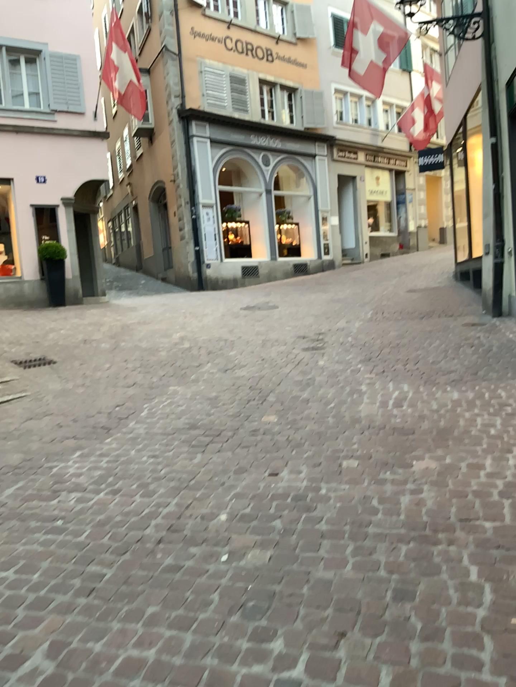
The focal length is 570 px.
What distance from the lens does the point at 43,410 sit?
4859mm

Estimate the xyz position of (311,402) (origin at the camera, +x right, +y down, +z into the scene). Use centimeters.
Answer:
(44, 53, 457)

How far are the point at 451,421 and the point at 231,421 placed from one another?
5.11 feet

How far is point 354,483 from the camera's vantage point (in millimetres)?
2992

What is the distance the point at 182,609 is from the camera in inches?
82.6

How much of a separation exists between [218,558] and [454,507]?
1100 millimetres

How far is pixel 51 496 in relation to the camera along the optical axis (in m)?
3.18

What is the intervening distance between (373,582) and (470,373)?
10.7 feet

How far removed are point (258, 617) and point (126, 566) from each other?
698 mm

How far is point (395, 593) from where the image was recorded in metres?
2.05

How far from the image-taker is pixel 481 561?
219 cm

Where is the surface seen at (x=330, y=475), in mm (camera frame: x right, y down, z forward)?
(402, 759, 3123)

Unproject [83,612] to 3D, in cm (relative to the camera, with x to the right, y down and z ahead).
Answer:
(-65, 103, 214)

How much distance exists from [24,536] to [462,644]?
2011 millimetres

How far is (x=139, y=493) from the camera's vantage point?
312 centimetres

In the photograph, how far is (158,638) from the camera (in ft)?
6.39

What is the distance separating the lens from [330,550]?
2.38 m
